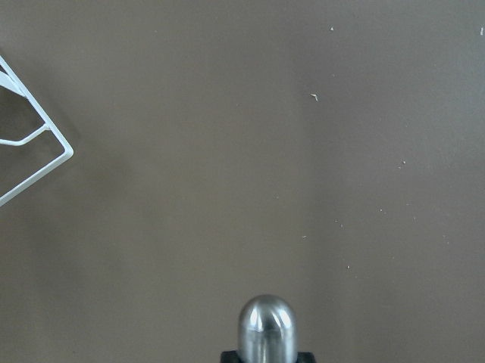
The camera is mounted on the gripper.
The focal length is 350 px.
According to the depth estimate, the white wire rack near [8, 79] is two hundred sixty-two millimetres from the camera.
